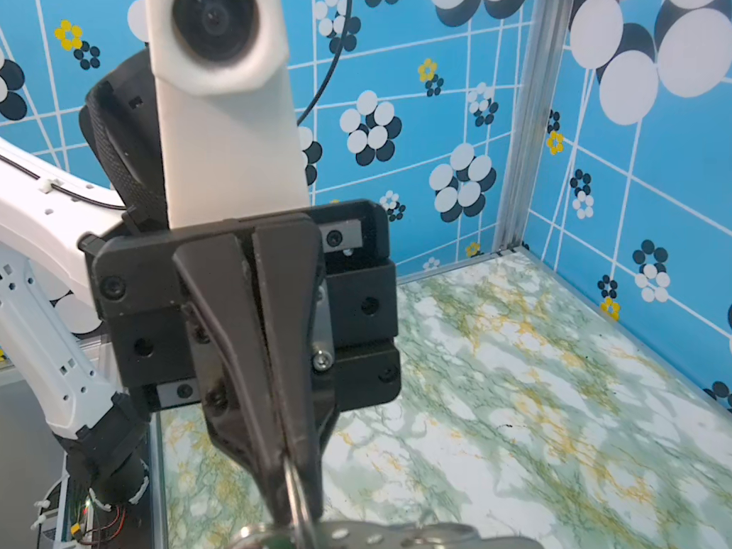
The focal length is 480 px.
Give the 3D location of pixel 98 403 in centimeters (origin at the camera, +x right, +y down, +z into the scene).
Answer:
(-28.4, 12.9, 46.1)

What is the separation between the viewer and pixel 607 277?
0.818 m

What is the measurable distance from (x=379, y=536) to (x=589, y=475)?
0.579m

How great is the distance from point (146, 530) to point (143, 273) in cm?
46.5

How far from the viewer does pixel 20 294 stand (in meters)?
0.385

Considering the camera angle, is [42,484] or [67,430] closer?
[67,430]

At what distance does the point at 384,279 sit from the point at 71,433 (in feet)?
1.403

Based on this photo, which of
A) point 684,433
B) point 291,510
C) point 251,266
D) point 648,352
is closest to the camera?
point 291,510

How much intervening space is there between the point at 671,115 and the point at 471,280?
34.1 cm

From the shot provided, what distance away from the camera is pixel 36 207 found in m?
0.266

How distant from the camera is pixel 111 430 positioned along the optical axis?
47.5 centimetres

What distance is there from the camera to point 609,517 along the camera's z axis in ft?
1.880

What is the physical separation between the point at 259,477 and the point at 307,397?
0.072 feet

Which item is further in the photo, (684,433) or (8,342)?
(684,433)

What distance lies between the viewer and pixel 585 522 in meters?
0.564

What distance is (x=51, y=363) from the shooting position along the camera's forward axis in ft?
1.352

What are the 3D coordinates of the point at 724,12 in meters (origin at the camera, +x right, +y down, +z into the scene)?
(0.391, -0.274, 0.621)

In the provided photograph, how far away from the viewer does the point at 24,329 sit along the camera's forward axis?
389mm

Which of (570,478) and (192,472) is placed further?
(570,478)

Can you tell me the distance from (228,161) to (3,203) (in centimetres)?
21.2

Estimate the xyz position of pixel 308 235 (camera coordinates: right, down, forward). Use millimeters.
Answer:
(-18, -11, 143)

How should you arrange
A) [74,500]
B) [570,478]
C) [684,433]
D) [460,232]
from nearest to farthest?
[74,500], [570,478], [684,433], [460,232]

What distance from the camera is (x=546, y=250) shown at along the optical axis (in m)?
0.916
